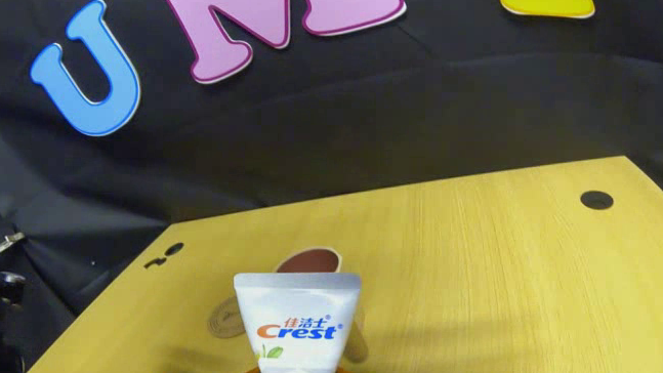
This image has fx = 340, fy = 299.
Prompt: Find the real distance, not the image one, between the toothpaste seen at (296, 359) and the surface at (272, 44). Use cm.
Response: Somewhere around 48.2cm.

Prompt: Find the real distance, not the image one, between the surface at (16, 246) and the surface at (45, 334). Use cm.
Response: Somewhere around 35.7cm.

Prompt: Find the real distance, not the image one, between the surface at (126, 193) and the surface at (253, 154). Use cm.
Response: Somewhere around 42.2cm.

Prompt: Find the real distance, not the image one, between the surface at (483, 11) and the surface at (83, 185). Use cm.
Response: Somewhere around 101.4cm.

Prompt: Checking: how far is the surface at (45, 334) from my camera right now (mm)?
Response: 689mm from the camera.

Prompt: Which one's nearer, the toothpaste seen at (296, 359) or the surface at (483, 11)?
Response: Closer: the toothpaste seen at (296, 359)

